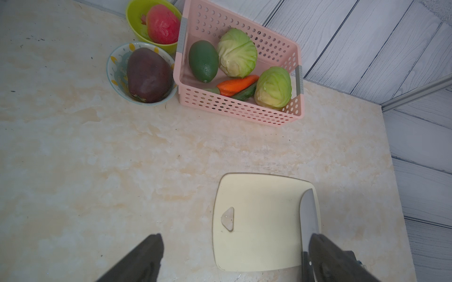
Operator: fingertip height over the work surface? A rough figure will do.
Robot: About 24 cm.
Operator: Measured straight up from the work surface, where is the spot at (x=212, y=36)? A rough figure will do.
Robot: About 2 cm.
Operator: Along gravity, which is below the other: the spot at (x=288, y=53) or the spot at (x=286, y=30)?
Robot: The spot at (x=288, y=53).
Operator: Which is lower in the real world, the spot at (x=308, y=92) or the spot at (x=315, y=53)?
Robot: The spot at (x=308, y=92).
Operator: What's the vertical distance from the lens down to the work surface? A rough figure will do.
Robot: About 34 cm.
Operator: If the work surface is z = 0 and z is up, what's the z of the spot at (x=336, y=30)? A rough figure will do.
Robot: About 13 cm.
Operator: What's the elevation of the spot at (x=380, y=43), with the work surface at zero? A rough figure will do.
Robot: About 15 cm.
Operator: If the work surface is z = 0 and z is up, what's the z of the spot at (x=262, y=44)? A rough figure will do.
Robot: About 5 cm.
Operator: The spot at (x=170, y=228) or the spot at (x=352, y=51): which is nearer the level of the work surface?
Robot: The spot at (x=170, y=228).
